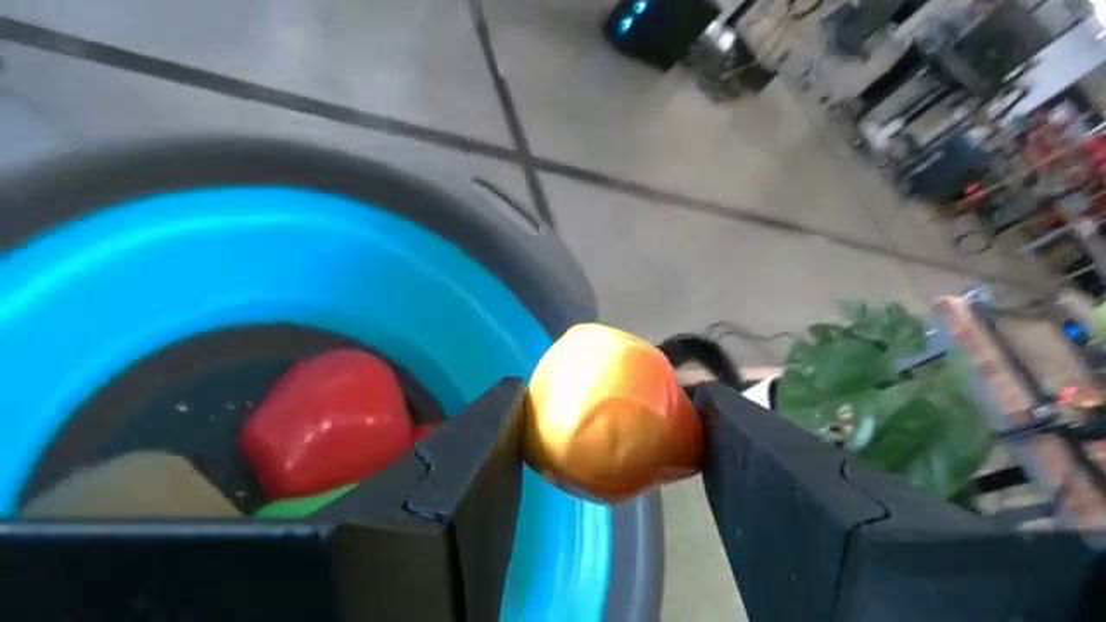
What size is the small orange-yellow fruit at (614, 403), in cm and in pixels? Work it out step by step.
True span ≈ 2.8 cm
Opposite edges: (614, 329), (614, 501)
Span in the image = 501 - 329 = 172 px
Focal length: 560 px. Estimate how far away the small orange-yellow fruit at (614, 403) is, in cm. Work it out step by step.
Distance = focal length * true span / span in the image = 560 * 2.8 / 172 = 9.1 cm
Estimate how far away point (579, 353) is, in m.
0.091
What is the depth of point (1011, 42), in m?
4.571
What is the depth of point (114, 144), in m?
0.138
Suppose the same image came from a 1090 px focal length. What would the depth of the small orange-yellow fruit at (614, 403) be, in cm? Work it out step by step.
Distance = focal length * true span / span in the image = 1090 * 2.8 / 172 = 17.7 cm
